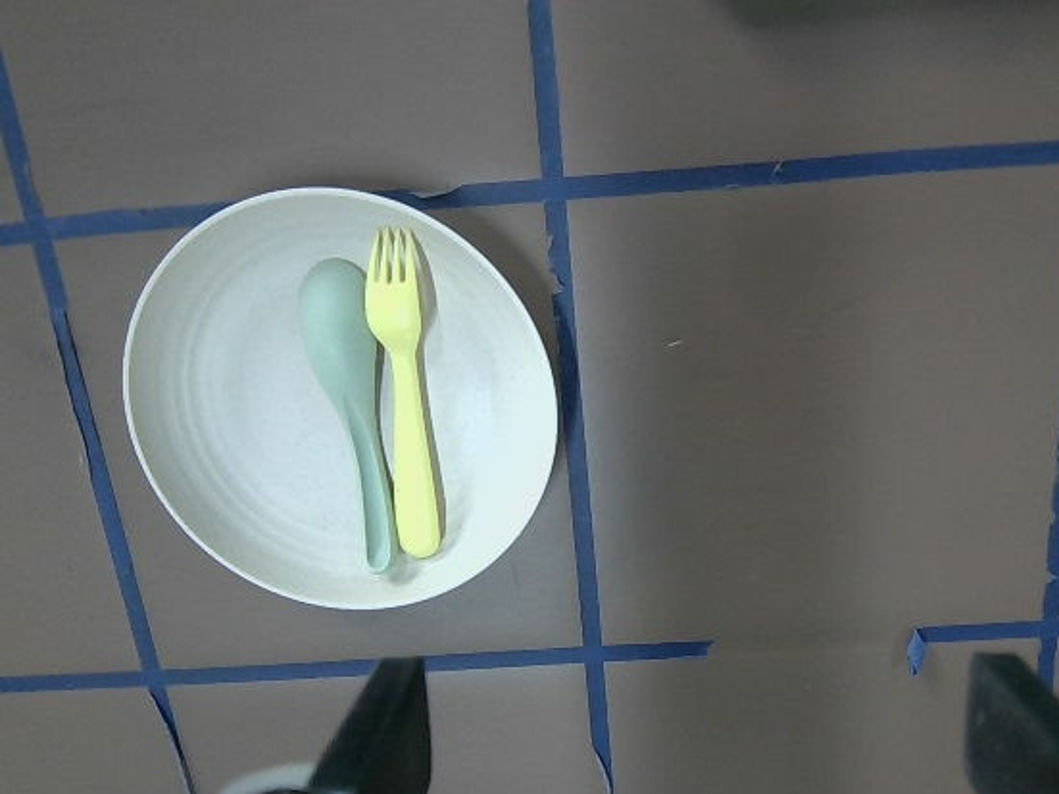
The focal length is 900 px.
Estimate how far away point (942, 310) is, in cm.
41.8
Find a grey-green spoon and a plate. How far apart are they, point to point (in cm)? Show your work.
Grey-green spoon: pixel (339, 341), depth ≈ 41.0 cm
Plate: pixel (241, 443), depth ≈ 43.7 cm
Offset across the image ≈ 7.3 cm
Depth offset = 43.7 - 41.0 = 2.7 cm
Distance = √(offset across the image² + depth offset²) = √(7.3² + 2.7²) = 7.8 cm
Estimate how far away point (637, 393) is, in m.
0.432
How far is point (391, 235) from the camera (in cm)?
39.9
